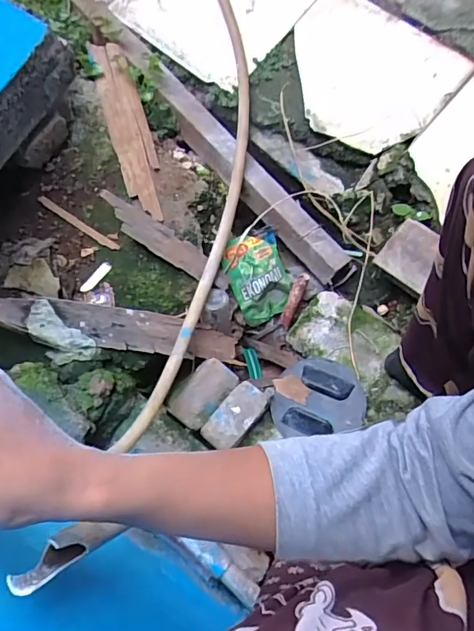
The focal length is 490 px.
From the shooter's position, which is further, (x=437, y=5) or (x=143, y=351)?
(x=437, y=5)

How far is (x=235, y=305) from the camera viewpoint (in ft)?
2.657

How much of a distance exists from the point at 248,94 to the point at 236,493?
28.00 inches

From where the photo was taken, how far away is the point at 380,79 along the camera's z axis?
0.799 meters

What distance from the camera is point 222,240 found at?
0.754 metres

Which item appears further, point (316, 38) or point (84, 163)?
point (316, 38)

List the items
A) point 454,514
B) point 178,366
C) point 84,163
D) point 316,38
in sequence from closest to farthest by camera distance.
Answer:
point 454,514
point 178,366
point 84,163
point 316,38

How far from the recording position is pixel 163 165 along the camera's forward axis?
0.764 meters

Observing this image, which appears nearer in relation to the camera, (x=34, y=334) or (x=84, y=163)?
(x=34, y=334)

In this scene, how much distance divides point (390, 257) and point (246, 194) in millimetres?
254

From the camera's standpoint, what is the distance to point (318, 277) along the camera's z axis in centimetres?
79.2

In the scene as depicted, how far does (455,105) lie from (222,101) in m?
0.372

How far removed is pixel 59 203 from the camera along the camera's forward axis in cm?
76.0

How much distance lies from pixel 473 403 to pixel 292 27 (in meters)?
0.772

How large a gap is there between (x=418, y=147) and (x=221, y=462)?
626 millimetres

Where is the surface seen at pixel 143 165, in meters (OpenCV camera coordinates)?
(-0.144, -0.229, 0.759)

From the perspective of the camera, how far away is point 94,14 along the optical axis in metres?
0.825

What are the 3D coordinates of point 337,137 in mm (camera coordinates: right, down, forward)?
(159, -280, 778)

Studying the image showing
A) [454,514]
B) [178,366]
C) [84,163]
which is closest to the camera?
[454,514]

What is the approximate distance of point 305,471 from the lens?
301mm

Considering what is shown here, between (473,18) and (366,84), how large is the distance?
0.666ft

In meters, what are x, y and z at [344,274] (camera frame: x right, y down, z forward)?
(0.176, -0.066, 0.797)

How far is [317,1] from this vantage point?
2.841 ft
